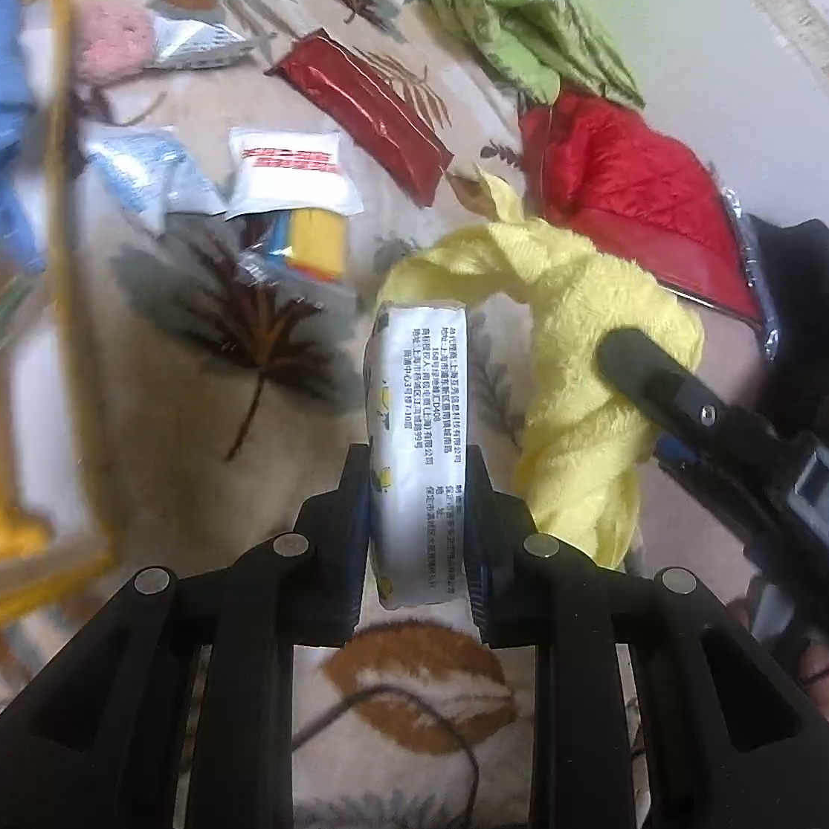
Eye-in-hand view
Before I do anything, I need to know how wide the white printed tissue pack is. [cm] Tell me briefly.
Answer:
About 2.1 centimetres, judging by the image.
What's the spatial distance between the white printed tissue pack near x=421, y=429 and the leaf-patterned blanket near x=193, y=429? [cm] Tell me briefly.
Answer:
Straight line: 13.1 centimetres.
Farther one, the leaf-patterned blanket or the white printed tissue pack? Tell me briefly.
Answer:
The leaf-patterned blanket.
